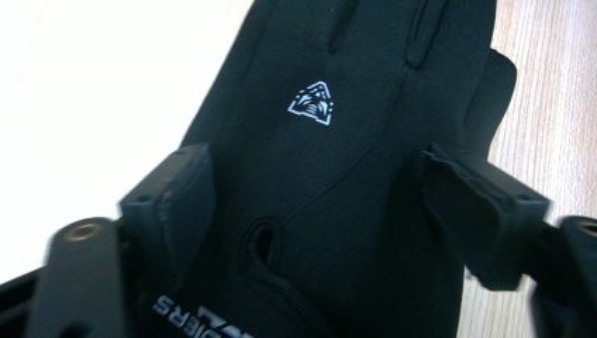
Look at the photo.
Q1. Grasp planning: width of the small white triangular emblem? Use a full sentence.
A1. The small white triangular emblem measures 0.013 metres across.

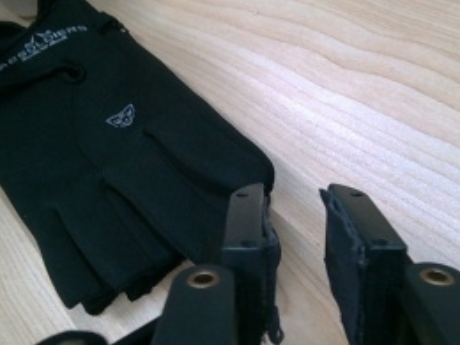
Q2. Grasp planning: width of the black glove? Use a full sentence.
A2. The black glove measures 0.101 metres across.

